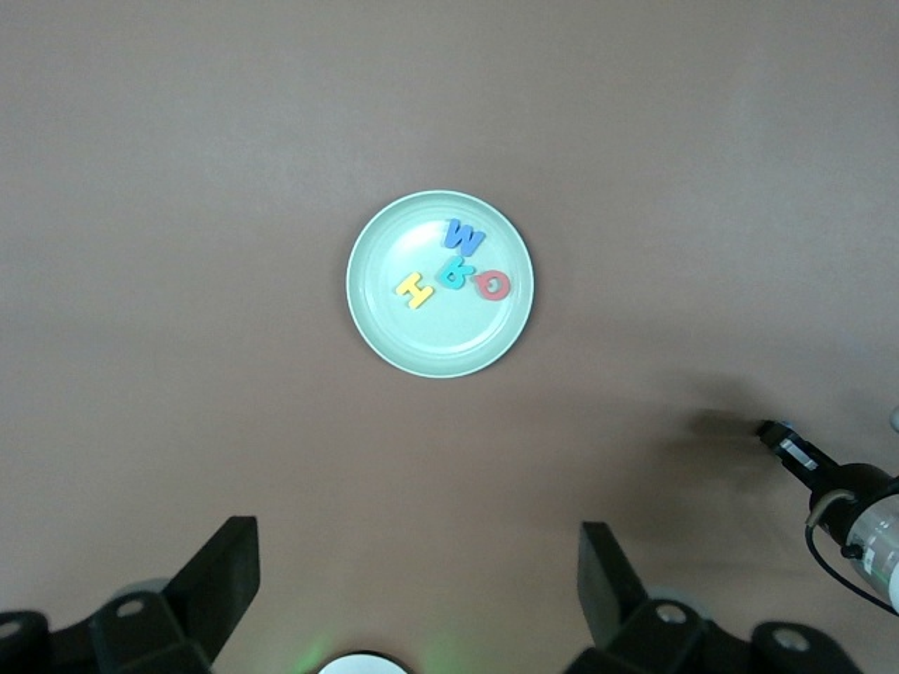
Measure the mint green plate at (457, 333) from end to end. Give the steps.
True size ≈ 19.8 cm
Endpoints: (440, 191), (440, 377)
Size in pixels = 377 - 191 = 186 px
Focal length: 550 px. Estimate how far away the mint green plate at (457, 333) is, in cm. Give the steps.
Depth = focal length · true size / size in pixels = 550 · 19.8 / 186 = 58.5 cm
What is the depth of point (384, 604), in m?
0.686
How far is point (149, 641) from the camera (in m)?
0.094
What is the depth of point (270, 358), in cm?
63.1
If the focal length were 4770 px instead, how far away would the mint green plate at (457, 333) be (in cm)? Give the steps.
Depth = focal length · true size / size in pixels = 4770 · 19.8 / 186 = 507.8 cm
